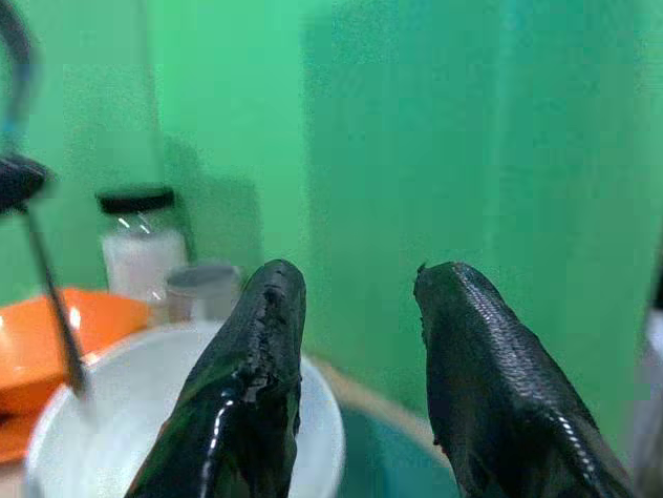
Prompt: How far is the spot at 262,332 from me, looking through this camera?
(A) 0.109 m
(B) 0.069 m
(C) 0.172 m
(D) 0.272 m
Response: (B)

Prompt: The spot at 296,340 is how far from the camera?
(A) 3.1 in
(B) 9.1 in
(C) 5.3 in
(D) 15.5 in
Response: (A)

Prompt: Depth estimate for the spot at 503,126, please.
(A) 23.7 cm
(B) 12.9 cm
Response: (A)

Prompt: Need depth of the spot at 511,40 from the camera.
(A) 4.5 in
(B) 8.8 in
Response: (B)

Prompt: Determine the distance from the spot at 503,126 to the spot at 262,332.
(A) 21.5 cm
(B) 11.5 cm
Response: (A)

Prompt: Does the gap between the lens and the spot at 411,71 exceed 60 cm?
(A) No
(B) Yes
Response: (A)

